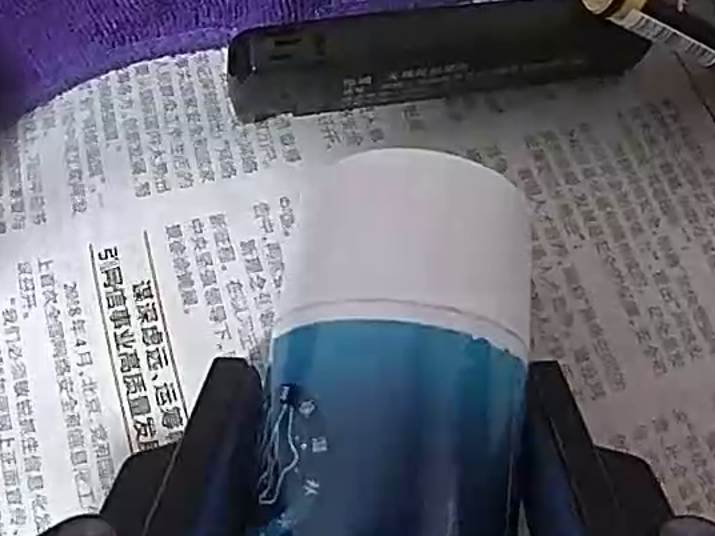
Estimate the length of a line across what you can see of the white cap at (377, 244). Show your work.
Actual size ≈ 3.2 cm
Edge pixels: (293, 237), (530, 259)
Apparent size = √((530 - 293)² + (259 - 237)²) = 238 px
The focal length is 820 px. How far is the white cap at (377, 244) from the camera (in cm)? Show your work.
Distance = focal length × actual size / apparent size = 820 × 3.2 / 238 = 11.0 cm
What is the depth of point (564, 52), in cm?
14.7
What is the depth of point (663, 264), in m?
0.141
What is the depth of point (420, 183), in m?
0.106
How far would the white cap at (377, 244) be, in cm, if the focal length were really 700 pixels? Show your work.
Distance = focal length × actual size / apparent size = 700 × 3.2 / 238 = 9.4 cm
